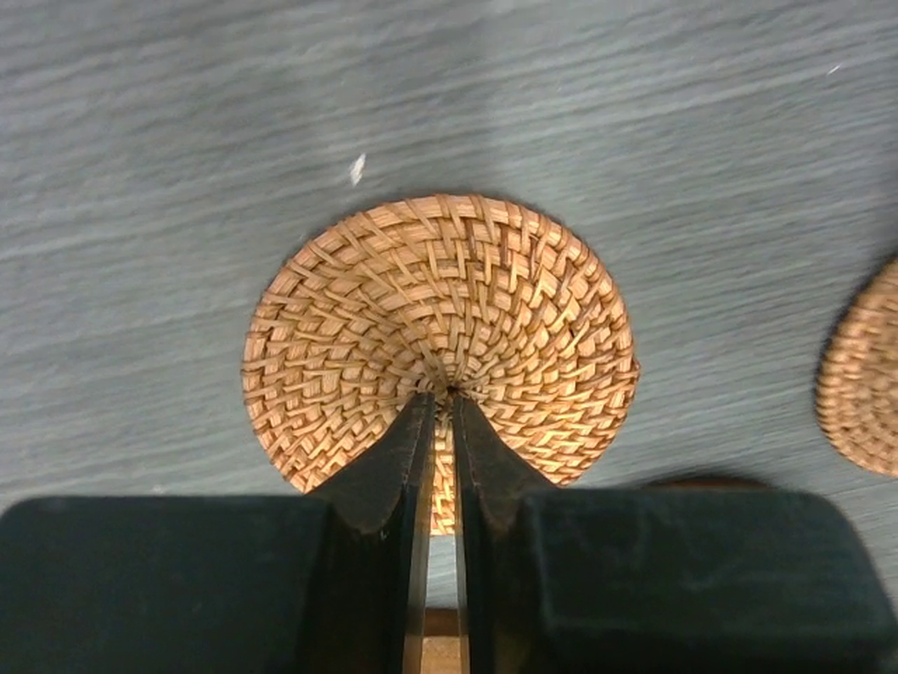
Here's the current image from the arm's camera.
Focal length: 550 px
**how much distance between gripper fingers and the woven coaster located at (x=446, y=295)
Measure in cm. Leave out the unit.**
3.0

